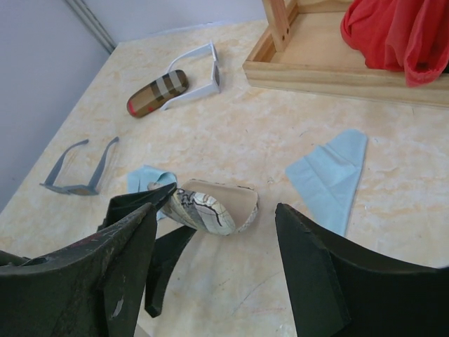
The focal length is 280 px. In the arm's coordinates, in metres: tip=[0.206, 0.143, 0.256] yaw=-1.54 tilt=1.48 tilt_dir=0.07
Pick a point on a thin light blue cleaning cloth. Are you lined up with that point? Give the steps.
Thin light blue cleaning cloth: at (325, 177)
Going straight down, the gripper lands at: (293, 292)
Error right in the image ≈ 0.068 m
Error up in the image ≈ 0.151 m
Image right, in the arm's axes = (cos(yaw), sin(yaw)) = (cos(-1.54), sin(-1.54)) = (0.031, -1.000)
Image up, in the arm's axes = (-sin(yaw), cos(yaw)) = (1.000, 0.031)
Move = error right · image right + error up · image up = 0.068 · (0.031, -1.000) + 0.151 · (1.000, 0.031) = (0.153, -0.063) m
New position = tip + move = (0.206, 0.143) + (0.153, -0.063) = (0.359, 0.080) m
Length of the move = √(0.153² + (-0.063)²) = 0.165 m
Lined up (within 0.02 m)? 0.165 ≥ 0.02, so no
